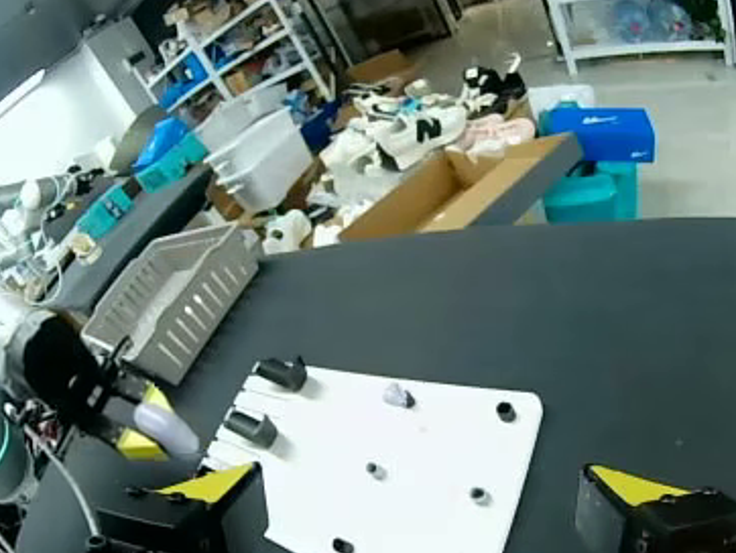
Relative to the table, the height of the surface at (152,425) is 0.109 meters.
